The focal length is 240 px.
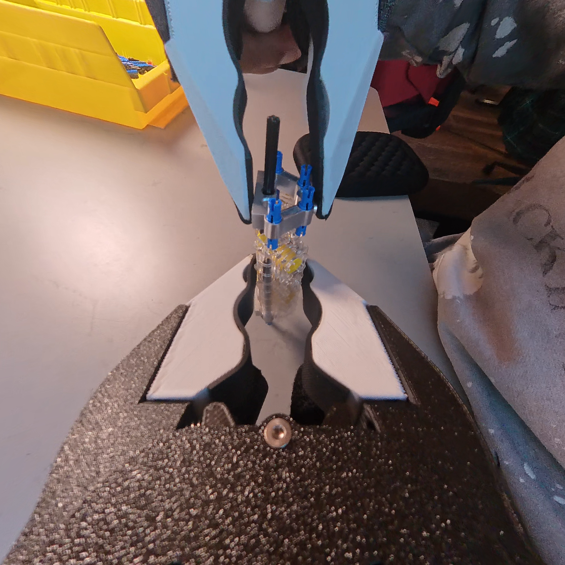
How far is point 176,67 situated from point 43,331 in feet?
0.663

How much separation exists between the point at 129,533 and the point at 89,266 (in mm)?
230

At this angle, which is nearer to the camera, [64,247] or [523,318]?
[523,318]

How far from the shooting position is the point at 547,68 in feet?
0.686

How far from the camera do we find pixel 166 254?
0.225 meters

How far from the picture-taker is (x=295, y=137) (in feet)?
1.187

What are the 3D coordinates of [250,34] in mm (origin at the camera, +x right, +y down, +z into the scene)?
(-17, -132, 126)

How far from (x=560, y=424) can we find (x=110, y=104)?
0.503 metres

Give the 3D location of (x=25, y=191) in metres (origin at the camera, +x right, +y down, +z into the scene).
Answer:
(-0.262, -0.093, 0.242)

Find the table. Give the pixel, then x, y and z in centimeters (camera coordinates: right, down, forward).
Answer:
(92,244), at (-17.7, -3.5, 22.0)

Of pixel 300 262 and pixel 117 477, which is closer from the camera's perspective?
pixel 117 477

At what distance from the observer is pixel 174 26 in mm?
78

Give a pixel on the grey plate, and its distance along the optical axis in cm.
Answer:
(288, 224), 9.8 cm

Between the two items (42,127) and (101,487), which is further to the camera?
(42,127)

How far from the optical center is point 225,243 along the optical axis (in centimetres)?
24.1

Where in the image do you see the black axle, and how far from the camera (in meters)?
[270,152], 0.084 meters

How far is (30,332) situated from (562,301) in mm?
369

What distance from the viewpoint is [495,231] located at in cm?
22.0

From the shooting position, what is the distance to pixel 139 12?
1.194 feet

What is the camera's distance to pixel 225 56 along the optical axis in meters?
0.082
